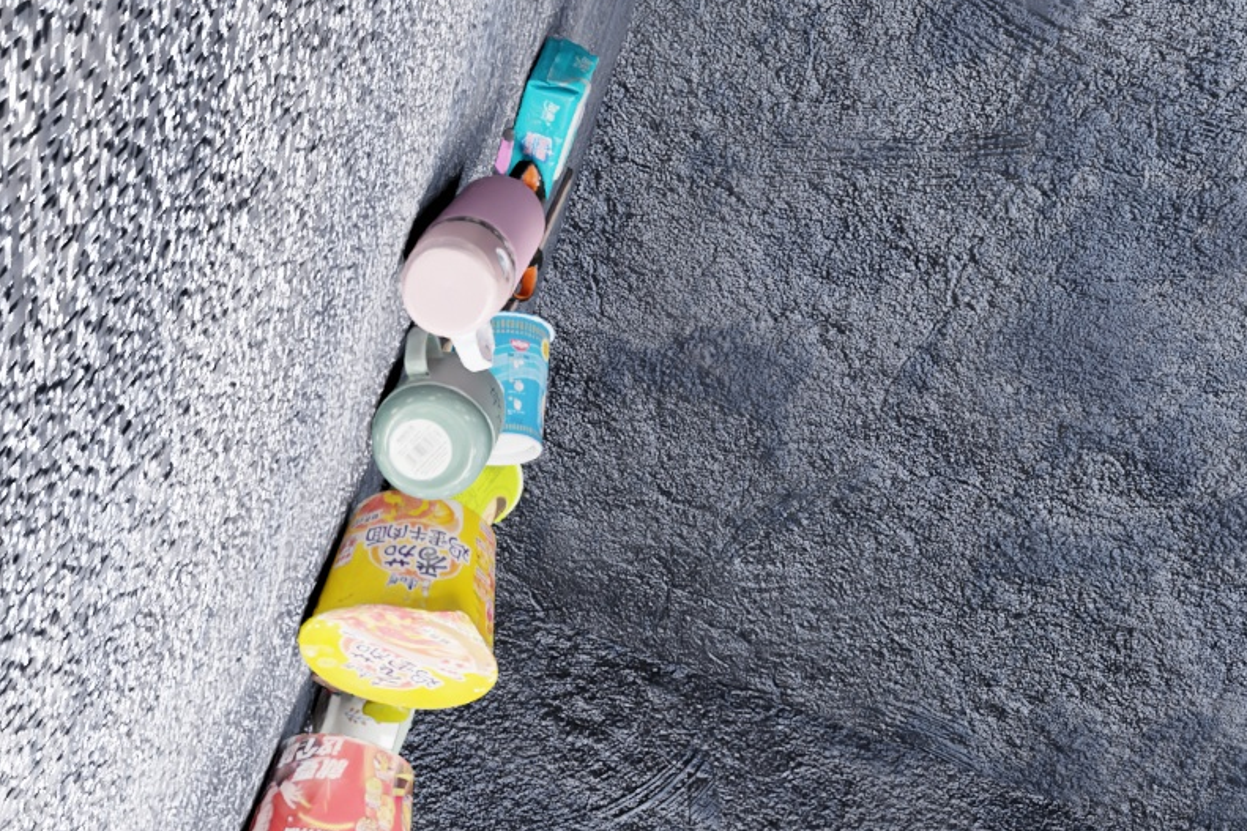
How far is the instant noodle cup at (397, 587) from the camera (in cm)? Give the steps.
Edge pixels: (397, 491), (397, 710)
Real size across the line of sight ≈ 15.4 cm
Size in the image = 710 - 491 = 219 px
Focal length ≈ 1450 px
Depth = focal length * real size / size in the image = 1450 * 15.4 / 219 = 102.0 cm
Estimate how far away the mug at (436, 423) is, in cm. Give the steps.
Edge pixels: (457, 354), (402, 492)
Real size across the line of sight ≈ 10.3 cm
Size in the image = sqrt((457 - 402)^2 + (492 - 354)^2) = 149 px
Depth = focal length * real size / size in the image = 1450 * 10.3 / 149 = 100.2 cm
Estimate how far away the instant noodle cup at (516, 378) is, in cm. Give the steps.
Edge pixels: (522, 312), (519, 465)
Real size across the line of sight ≈ 13.0 cm
Size in the image = sqrt((522 - 519)^2 + (465 - 312)^2) = 153 px
Depth = focal length * real size / size in the image = 1450 * 13.0 / 153 = 123.2 cm
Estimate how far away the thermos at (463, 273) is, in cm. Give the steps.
Edge pixels: (504, 175), (438, 336)
Real size across the line of sight ≈ 10.9 cm
Size in the image = sqrt((504 - 438)^2 + (336 - 175)^2) = 174 px
Depth = focal length * real size / size in the image = 1450 * 10.9 / 174 = 90.8 cm
